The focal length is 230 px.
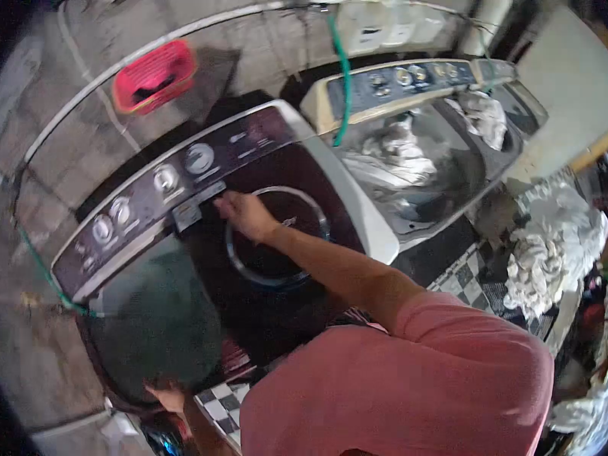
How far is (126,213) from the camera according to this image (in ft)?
1.377

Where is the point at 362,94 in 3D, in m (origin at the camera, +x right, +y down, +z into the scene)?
(0.164, -0.387, 0.579)

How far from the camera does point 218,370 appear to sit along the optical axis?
435 mm

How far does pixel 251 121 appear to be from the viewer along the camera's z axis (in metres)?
0.504

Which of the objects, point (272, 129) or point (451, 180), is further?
point (451, 180)

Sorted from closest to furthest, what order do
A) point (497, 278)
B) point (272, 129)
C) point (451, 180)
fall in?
1. point (272, 129)
2. point (451, 180)
3. point (497, 278)

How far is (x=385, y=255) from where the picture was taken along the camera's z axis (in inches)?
18.85

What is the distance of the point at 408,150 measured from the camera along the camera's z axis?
2.191 feet

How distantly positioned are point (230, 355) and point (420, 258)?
140.5cm

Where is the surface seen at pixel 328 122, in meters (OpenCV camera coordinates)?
(0.064, -0.290, 0.595)

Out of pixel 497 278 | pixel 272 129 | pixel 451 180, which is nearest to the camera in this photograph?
pixel 272 129

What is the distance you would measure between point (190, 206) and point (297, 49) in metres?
0.675

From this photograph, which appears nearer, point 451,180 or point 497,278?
point 451,180

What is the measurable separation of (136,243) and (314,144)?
53.0 cm

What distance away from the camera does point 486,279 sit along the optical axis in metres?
1.348

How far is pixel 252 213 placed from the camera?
0.409 metres

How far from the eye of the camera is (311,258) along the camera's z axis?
0.389m

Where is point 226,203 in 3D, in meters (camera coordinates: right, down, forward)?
(-0.141, -0.044, 0.407)

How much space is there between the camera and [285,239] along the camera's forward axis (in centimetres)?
40.3

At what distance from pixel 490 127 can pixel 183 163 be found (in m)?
1.025

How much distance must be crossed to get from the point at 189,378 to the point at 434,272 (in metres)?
1.577

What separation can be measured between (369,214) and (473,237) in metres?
1.474
